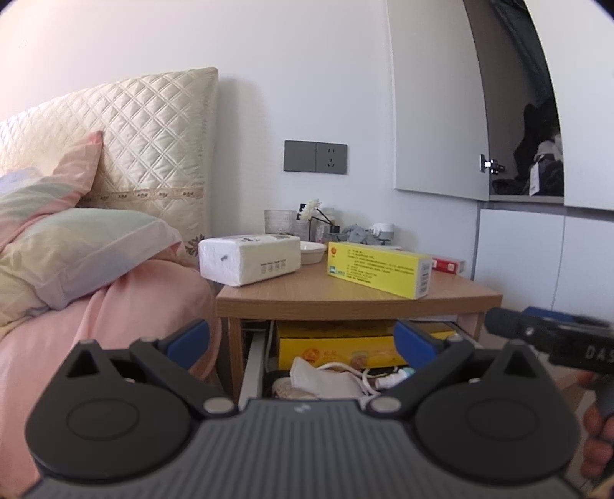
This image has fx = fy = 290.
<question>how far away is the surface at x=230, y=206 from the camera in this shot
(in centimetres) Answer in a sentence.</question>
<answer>That's 73.8 cm.</answer>
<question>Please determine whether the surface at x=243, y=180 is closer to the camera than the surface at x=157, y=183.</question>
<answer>nope</answer>
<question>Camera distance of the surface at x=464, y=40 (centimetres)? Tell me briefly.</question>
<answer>Close to 67.3 cm.</answer>
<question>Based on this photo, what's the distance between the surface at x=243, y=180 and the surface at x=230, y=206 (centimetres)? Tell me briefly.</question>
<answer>roughly 7.9 cm</answer>
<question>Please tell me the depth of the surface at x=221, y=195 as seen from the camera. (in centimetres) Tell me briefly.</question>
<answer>About 73.0 cm from the camera.</answer>
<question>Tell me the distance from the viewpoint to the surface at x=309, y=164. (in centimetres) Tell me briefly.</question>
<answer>Roughly 74.0 cm from the viewpoint.</answer>
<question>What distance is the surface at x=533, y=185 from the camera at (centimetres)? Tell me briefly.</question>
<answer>Looks like 61.3 cm.</answer>
